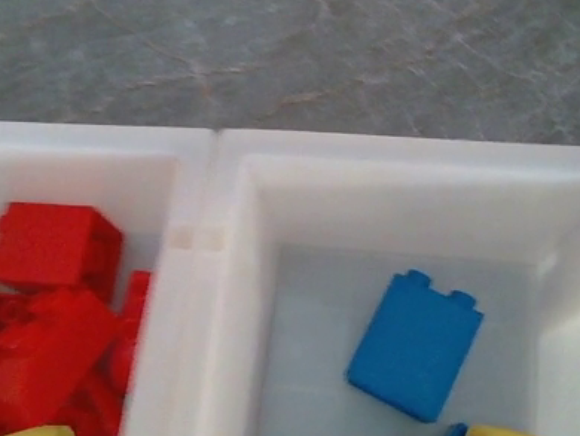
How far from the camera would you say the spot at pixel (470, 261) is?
It's roughly 0.222 meters from the lens.
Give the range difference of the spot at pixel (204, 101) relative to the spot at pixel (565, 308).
Something like 0.089 meters.
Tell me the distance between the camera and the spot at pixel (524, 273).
I'd estimate 0.219 meters.
